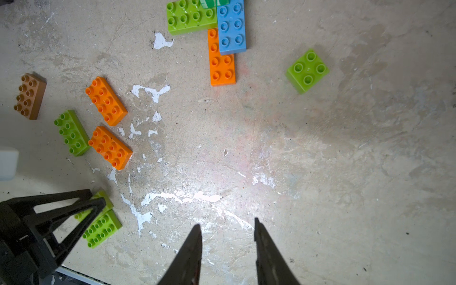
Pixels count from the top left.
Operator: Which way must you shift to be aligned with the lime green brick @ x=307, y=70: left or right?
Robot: The lime green brick @ x=307, y=70? right.
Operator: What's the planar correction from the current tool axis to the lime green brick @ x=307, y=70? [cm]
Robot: Move the gripper 8.7 cm to the right and 7.5 cm up.
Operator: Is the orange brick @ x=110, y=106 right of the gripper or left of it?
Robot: Left, judging by the image.
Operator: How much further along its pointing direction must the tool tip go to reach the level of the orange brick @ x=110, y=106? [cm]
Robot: 16.8 cm in the pointing direction.
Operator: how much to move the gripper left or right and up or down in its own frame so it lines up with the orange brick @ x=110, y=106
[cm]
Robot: In the gripper's own frame, pointing the fingers straight at the orange brick @ x=110, y=106 calls for a shift of 17.4 cm to the left and 2.7 cm up.
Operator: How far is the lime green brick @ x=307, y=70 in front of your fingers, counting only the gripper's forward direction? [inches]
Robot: 5.0 in along the approach axis.
